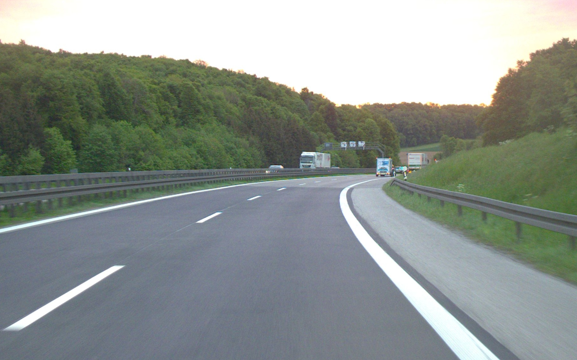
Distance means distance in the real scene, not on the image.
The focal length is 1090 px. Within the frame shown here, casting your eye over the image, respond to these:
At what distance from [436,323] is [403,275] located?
15.0ft

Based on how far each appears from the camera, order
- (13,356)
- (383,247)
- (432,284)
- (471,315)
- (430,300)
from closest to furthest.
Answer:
(13,356) → (471,315) → (430,300) → (432,284) → (383,247)

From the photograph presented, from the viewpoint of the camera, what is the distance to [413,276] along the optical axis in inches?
589

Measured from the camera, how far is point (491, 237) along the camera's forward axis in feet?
71.7

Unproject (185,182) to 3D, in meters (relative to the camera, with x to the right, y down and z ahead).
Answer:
(-5.27, 0.11, 56.06)

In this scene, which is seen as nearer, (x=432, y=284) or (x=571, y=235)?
(x=432, y=284)

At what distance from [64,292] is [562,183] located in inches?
928

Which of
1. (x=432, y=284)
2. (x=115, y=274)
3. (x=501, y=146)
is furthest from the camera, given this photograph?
(x=501, y=146)

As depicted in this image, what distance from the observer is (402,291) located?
13.0 metres

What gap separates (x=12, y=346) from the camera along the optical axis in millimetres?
9051

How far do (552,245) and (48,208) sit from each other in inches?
699

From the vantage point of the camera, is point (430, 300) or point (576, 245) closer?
point (430, 300)

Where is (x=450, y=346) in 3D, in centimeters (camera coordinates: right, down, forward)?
(136, 139, 918)

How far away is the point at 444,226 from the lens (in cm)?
2643

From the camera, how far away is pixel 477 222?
25561 millimetres

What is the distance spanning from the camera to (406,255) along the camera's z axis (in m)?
18.5

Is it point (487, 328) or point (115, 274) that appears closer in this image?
point (487, 328)

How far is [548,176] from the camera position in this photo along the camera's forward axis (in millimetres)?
35147

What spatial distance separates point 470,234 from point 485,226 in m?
0.42

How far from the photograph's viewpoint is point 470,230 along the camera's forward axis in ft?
81.2

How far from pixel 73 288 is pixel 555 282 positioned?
6.08 metres

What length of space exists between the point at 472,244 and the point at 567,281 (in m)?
6.55

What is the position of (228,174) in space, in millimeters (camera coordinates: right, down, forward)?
(-3986, -354, 72112)
